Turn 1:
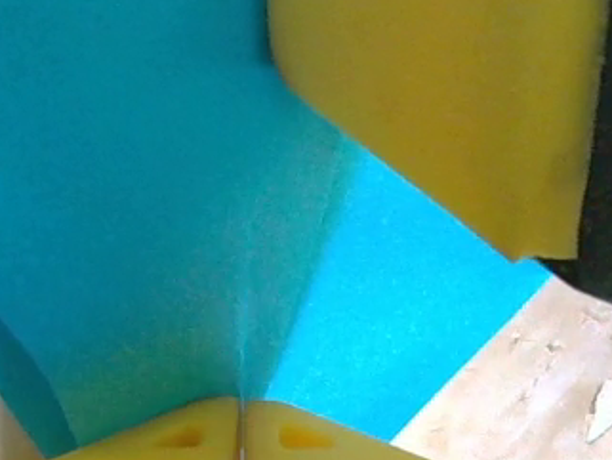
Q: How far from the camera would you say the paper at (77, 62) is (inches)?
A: 2.8 inches
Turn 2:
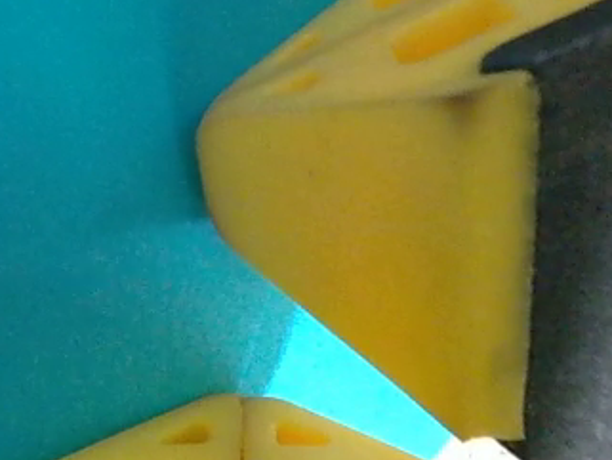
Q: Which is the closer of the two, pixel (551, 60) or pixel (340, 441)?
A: pixel (551, 60)
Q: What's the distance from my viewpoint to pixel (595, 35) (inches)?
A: 1.9 inches
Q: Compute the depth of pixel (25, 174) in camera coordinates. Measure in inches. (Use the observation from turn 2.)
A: 2.7 inches
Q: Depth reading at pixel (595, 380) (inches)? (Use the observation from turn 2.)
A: 2.4 inches
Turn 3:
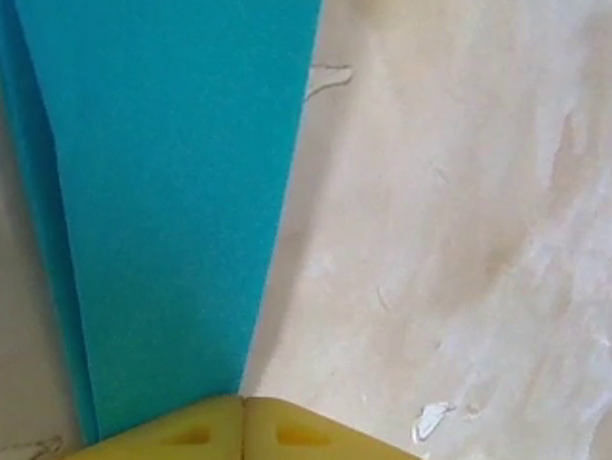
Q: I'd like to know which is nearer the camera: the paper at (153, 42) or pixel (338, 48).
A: the paper at (153, 42)
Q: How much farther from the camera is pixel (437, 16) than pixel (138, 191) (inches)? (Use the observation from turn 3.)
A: 1.3 inches
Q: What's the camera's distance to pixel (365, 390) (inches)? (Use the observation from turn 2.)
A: 4.5 inches
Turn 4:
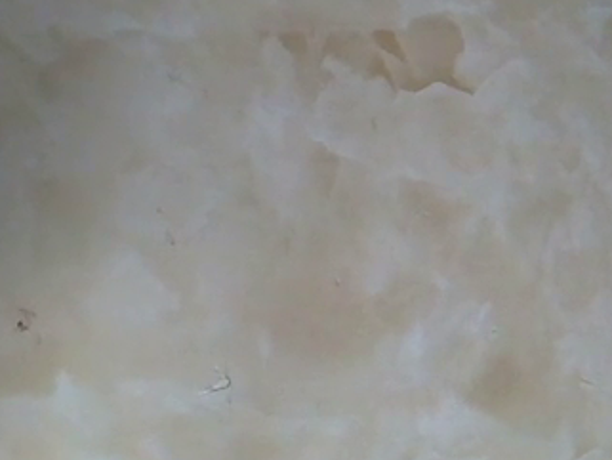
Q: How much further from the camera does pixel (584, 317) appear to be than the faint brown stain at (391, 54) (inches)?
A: 1.9 inches
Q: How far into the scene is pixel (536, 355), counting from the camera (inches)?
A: 11.0 inches
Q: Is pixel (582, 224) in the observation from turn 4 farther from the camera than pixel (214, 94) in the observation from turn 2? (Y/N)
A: Y
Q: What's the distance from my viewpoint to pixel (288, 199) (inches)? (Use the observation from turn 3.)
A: 3.7 inches
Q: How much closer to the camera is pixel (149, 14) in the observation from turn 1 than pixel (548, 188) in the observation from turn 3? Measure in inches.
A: 2.8 inches
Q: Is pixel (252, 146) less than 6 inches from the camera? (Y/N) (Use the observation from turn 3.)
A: Y
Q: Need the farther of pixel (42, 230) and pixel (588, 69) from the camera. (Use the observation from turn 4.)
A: pixel (588, 69)
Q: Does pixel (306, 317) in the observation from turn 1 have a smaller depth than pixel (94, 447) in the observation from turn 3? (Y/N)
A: N
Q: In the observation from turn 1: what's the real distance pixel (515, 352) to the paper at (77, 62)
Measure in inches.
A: 3.8 inches
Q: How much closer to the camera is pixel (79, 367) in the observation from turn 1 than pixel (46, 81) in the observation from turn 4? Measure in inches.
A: 4.1 inches
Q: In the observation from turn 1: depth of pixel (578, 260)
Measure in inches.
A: 2.5 inches
